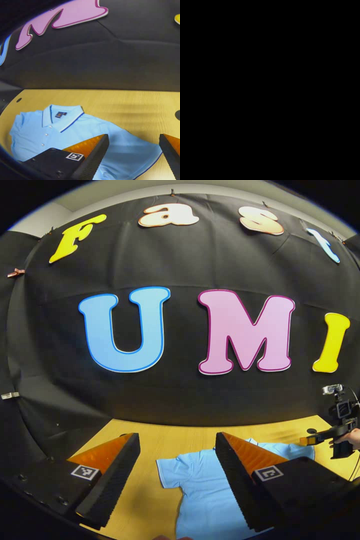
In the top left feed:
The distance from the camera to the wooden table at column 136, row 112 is 24.9 cm.
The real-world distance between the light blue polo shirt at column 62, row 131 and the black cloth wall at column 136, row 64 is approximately 31.7 cm.
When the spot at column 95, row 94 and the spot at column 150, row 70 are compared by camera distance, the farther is the spot at column 95, row 94.
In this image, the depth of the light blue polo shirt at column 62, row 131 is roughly 26.1 cm.
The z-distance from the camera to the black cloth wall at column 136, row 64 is 25.2 cm.
